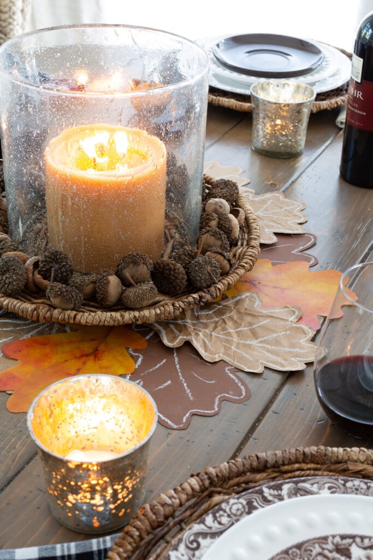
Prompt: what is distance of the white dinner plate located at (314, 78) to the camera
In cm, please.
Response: 126.9 centimetres

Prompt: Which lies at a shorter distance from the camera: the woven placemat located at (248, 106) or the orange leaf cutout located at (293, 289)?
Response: The orange leaf cutout

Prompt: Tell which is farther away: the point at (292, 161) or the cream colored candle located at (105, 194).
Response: The point at (292, 161)

